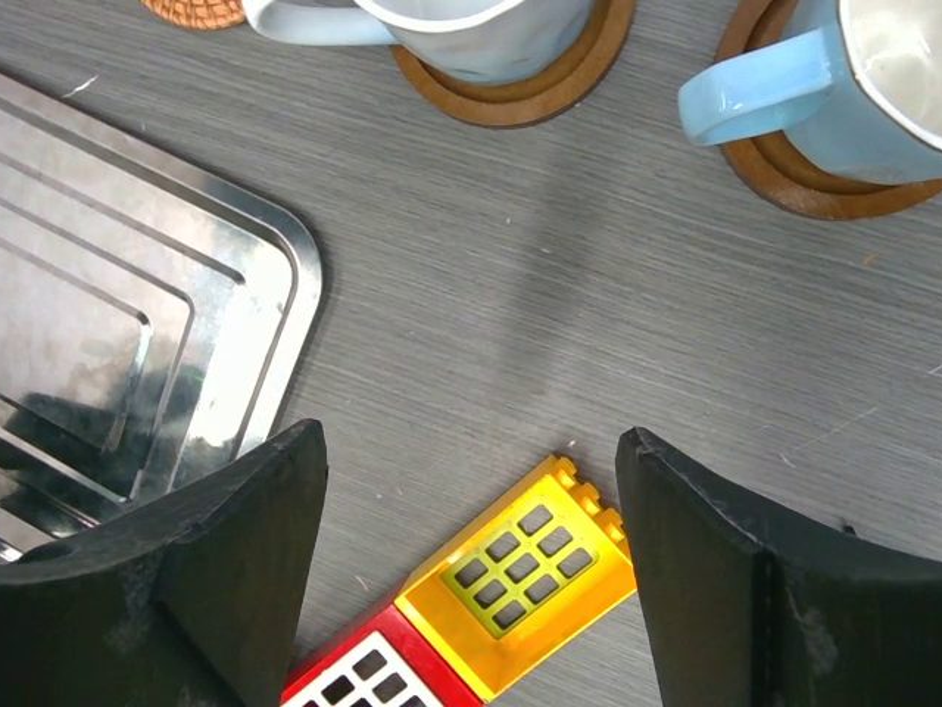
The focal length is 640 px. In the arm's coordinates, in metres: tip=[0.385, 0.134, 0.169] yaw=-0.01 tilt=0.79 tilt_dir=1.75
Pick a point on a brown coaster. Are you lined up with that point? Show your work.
Brown coaster: at (518, 103)
Going straight down, the gripper lands at: (537, 366)
Error right in the image ~ -0.007 m
Error up in the image ~ 0.115 m
Image right, in the arm's axes = (cos(yaw), sin(yaw)) = (cos(-0.01), sin(-0.01)) = (1.000, -0.010)
Image up, in the arm's axes = (-sin(yaw), cos(yaw)) = (0.010, 1.000)
Move = error right * image right + error up * image up = -0.007 * (1.000, -0.010) + 0.115 * (0.010, 1.000) = (-0.006, 0.115) m
Target = tip + move = (0.385, 0.134) + (-0.006, 0.115) = (0.379, 0.249) m
Distance to move = sqrt((-0.006)**2 + 0.115**2) = 0.115 m
Lined up (within 0.02 m)? 0.115 >= 0.02, so no
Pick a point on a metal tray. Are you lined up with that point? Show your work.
Metal tray: at (93, 286)
Going straight down, the gripper lands at: (537, 366)
Error right in the image ~ -0.239 m
Error up in the image ~ 0.039 m
Image right, in the arm's axes = (cos(yaw), sin(yaw)) = (cos(-0.01), sin(-0.01)) = (1.000, -0.010)
Image up, in the arm's axes = (-sin(yaw), cos(yaw)) = (0.010, 1.000)
Move = error right * image right + error up * image up = -0.239 * (1.000, -0.010) + 0.039 * (0.010, 1.000) = (-0.239, 0.041) m
Target = tip + move = (0.385, 0.134) + (-0.239, 0.041) = (0.146, 0.175) m
Distance to move = sqrt((-0.239)**2 + 0.041**2) = 0.242 m
Lined up (within 0.02 m)? 0.242 >= 0.02, so no
